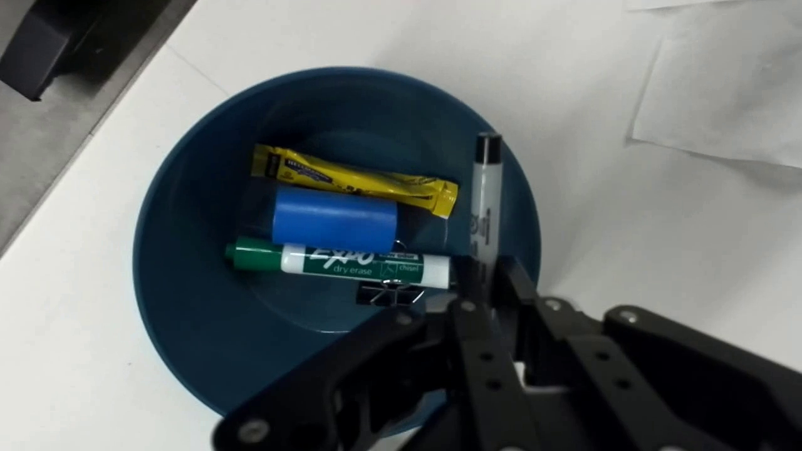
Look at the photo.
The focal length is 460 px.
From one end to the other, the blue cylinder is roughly 60 mm.
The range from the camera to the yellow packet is 227 mm.
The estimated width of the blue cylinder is 28 mm.
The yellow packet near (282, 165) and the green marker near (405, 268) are 82 mm apart.
